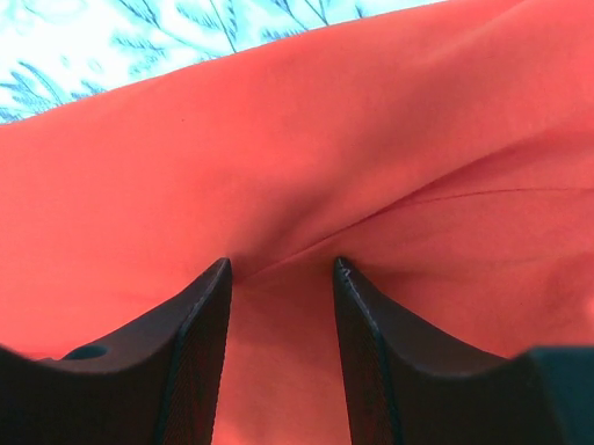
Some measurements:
- I need the distance between the fingertips and the orange cloth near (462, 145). Answer in cm.
- approx. 6.6 cm
